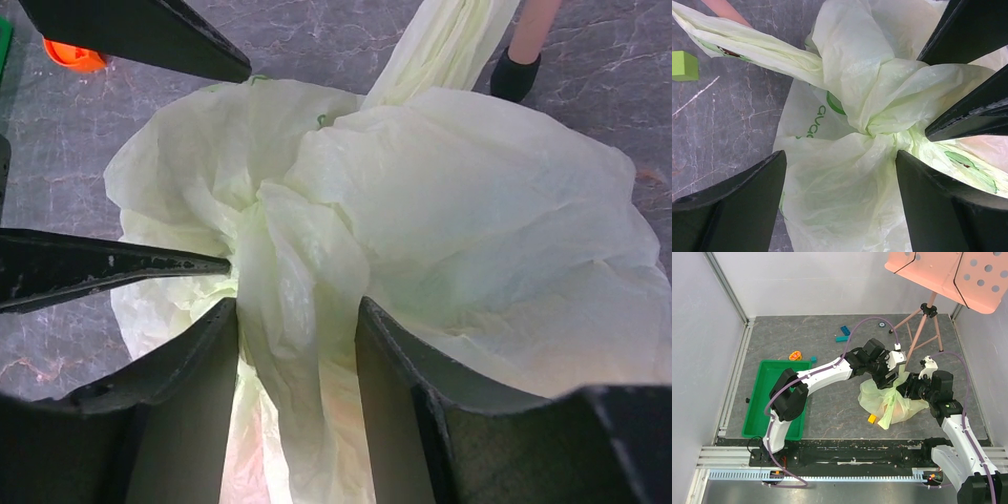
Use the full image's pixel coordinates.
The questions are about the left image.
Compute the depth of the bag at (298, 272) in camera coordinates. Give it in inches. It's 4.7 in away.
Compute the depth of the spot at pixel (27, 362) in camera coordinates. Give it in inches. It's 13.8 in away.
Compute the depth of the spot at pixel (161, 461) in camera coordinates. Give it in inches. It's 2.4 in away.
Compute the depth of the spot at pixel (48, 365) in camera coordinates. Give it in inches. It's 13.5 in away.
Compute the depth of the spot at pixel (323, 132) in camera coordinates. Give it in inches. It's 5.2 in away.
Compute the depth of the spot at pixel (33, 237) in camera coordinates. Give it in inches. It's 4.1 in away.
